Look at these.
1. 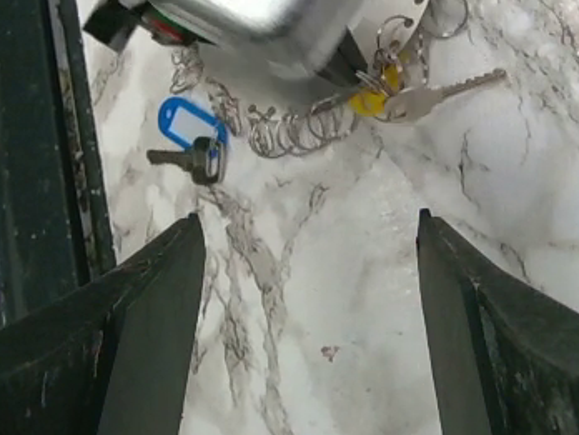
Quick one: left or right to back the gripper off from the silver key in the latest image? left
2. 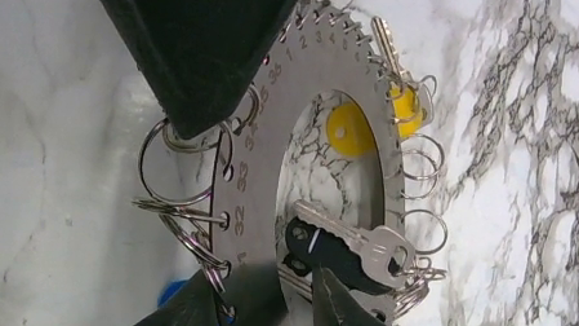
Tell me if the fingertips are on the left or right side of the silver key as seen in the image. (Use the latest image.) left
